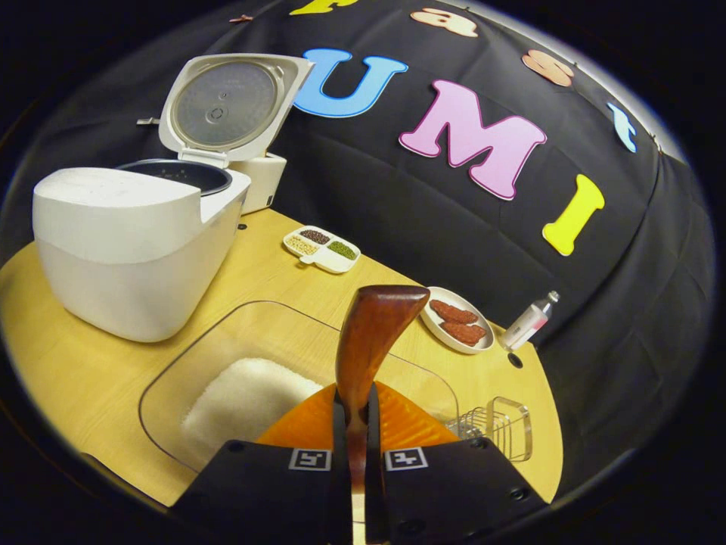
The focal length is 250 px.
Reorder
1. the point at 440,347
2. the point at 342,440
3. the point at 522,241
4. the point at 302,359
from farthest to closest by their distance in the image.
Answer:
1. the point at 522,241
2. the point at 440,347
3. the point at 302,359
4. the point at 342,440

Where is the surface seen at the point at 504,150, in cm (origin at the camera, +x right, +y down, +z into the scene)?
(39.2, -38.2, 50.1)

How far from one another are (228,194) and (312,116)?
20.28 inches

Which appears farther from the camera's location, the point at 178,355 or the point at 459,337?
the point at 459,337

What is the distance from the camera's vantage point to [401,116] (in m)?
0.52

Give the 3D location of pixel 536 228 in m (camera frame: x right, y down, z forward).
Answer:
(0.517, -0.150, 0.575)

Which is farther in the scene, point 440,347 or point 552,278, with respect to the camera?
point 552,278

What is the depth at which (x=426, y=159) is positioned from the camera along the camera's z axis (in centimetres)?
56.7

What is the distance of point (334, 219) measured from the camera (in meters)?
0.69

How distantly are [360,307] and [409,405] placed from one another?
0.222 feet

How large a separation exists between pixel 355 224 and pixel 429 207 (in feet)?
0.72

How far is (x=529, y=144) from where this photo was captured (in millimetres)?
468

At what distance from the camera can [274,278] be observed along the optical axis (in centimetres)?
38.0

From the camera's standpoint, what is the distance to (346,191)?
2.125 ft

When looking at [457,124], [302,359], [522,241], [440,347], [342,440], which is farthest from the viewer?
[522,241]

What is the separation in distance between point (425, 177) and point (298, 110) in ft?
1.42

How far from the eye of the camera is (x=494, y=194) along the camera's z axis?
0.57m

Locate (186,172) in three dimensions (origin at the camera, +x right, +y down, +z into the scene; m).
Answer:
(-0.279, -0.183, 0.278)

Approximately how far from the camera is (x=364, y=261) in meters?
0.58

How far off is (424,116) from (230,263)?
62.0 cm

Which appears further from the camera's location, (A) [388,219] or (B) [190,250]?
(A) [388,219]

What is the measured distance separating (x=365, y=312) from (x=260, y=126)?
36.7 centimetres

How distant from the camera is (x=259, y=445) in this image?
5.8 centimetres
